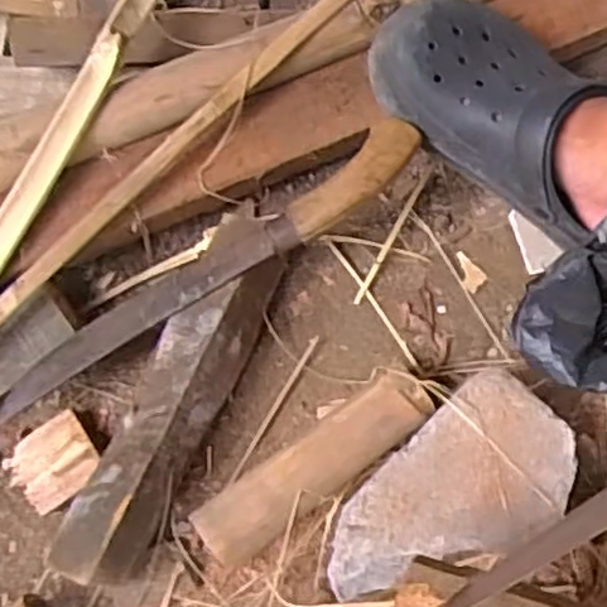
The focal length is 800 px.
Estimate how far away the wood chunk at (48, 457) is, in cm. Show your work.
Endpoints: (14, 487), (87, 432)
Physical size ≈ 6.8 cm
Apparent size = √((87 - 14)² + (487 - 432)²) = 91 px
Distance from the camera = focal length · physical size / apparent size = 800 · 6.8 / 91 = 59.8 cm
